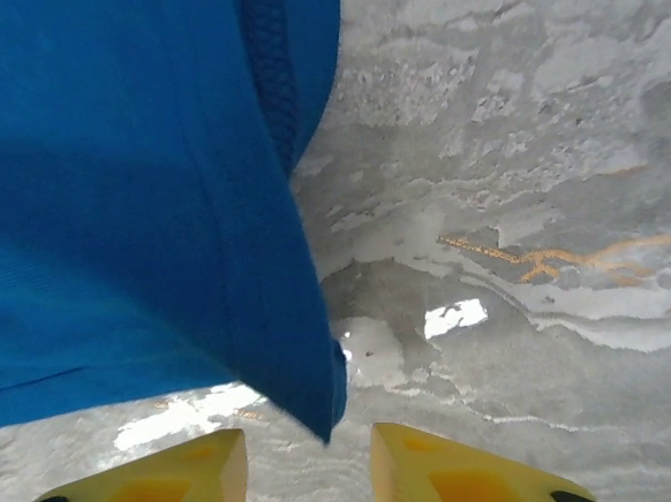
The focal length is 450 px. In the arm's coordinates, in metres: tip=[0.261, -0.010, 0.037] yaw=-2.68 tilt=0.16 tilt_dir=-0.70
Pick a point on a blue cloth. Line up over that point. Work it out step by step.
Blue cloth: pixel (121, 252)
Spot straight below the gripper: (313, 388)
Offset right in the picture ≈ -0.039 m
Offset up in the picture ≈ 0.039 m
Picture right, in the arm's axes = (cos(yaw), sin(yaw)) = (cos(-2.68), sin(-2.68)) = (-0.895, -0.445)
Picture up, in the arm's axes = (-sin(yaw), cos(yaw)) = (0.445, -0.895)
Move = offset right * picture right + offset up * picture up = -0.039 * (-0.895, -0.445) + 0.039 * (0.445, -0.895) = (0.052, -0.018) m
Target = tip + move = (0.261, -0.010) + (0.052, -0.018) = (0.313, -0.028) m
Length of the move = sqrt(0.052^2 + (-0.018)^2) = 0.055 m
Lined up before the move (within 0.02 m)? 0.055 >= 0.02, so no
